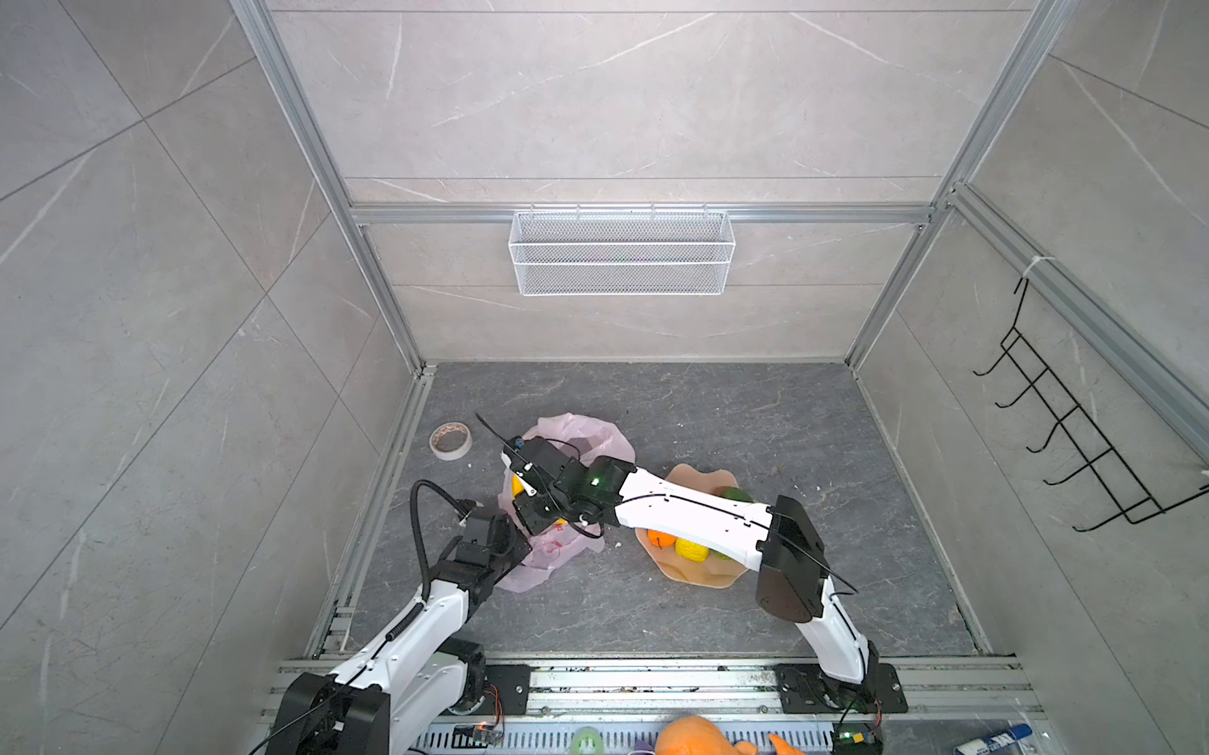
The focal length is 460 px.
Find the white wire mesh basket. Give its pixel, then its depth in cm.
(557, 259), 89.8 cm
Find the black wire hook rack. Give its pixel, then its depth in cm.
(1133, 502), 59.5 cm
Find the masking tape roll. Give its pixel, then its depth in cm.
(441, 427), 107.3 cm
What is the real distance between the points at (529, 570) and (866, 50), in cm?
105.2
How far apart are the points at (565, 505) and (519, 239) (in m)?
0.59
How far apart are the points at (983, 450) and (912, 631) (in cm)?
35.9
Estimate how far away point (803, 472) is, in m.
1.02
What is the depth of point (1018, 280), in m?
0.74
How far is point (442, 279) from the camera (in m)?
1.07
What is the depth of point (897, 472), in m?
1.07
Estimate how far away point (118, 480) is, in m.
0.52
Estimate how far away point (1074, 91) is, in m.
0.68
